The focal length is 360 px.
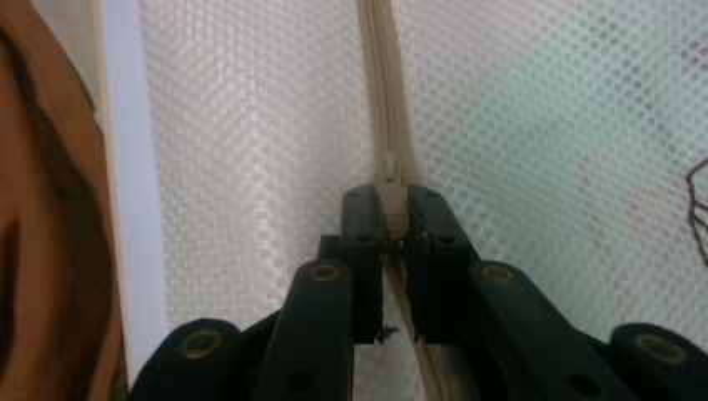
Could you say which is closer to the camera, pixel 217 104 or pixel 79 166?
pixel 217 104

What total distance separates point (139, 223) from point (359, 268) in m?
0.085

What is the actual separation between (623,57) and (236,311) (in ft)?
0.535

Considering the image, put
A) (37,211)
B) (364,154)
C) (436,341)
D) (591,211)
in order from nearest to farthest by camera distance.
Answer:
(436,341)
(364,154)
(591,211)
(37,211)

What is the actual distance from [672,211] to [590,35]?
71 mm

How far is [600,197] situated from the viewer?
130 millimetres

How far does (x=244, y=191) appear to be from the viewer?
12.1cm

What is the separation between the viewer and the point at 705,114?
0.425 ft

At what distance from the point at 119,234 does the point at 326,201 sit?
69 millimetres

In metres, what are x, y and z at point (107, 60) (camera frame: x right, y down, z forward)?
(-0.084, -0.048, 0.123)

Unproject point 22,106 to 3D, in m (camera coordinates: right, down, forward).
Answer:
(-0.156, -0.044, 0.171)

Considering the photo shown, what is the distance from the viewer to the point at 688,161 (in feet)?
0.426

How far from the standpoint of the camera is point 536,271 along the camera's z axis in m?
0.126

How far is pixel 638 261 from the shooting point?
0.129m

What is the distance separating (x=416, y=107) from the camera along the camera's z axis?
0.113 meters

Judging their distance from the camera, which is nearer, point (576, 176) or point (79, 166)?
point (576, 176)

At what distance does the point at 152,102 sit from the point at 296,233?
0.218 ft

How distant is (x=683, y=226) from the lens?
12.9 centimetres

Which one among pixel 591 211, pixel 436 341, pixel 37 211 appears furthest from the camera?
pixel 37 211

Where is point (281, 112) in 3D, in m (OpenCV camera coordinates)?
(-0.025, -0.030, 0.124)

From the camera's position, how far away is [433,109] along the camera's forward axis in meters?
0.119

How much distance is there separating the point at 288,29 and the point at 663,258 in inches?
6.21
